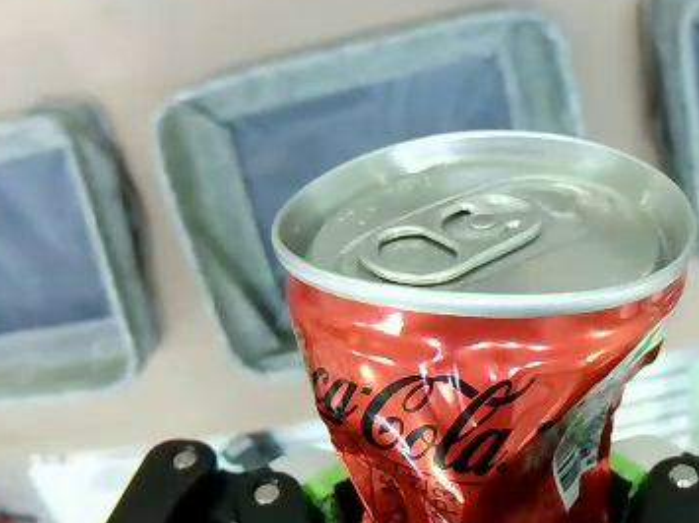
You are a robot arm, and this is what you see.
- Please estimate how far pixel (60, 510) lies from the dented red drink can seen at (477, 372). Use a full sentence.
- The Euclidean distance from pixel (60, 510) to the dented red drink can seen at (477, 372) measures 929 mm.
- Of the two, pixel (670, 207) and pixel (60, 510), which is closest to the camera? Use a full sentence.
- For pixel (670, 207) versus pixel (60, 510), closer to the camera is pixel (670, 207).
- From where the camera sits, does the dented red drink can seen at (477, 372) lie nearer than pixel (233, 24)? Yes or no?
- Yes.
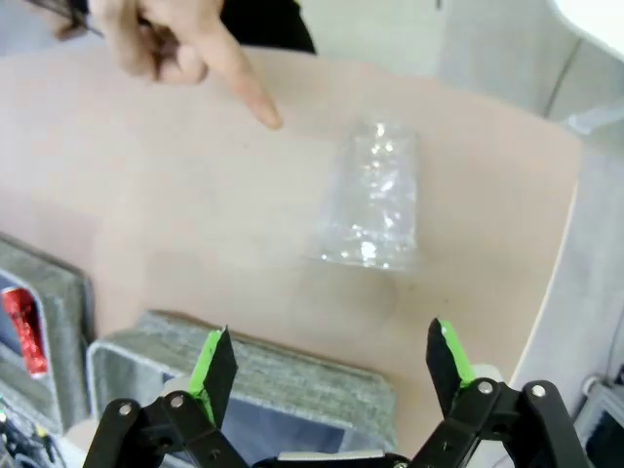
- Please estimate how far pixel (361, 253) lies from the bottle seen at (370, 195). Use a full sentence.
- The Euclidean distance from pixel (361, 253) to the bottle seen at (370, 195) measures 51 mm.
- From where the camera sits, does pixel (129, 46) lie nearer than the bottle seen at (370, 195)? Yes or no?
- Yes.
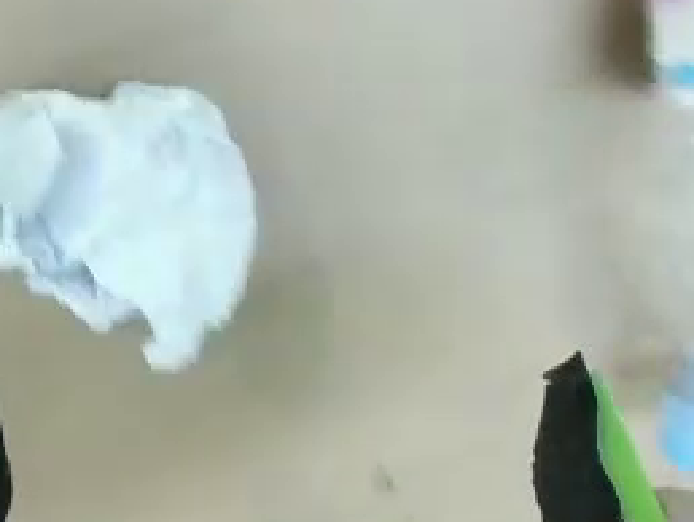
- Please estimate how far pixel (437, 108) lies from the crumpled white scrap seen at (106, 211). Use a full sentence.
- The Euclidean distance from pixel (437, 108) to the crumpled white scrap seen at (106, 211) measures 78 mm.
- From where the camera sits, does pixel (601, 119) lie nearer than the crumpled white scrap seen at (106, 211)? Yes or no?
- No.
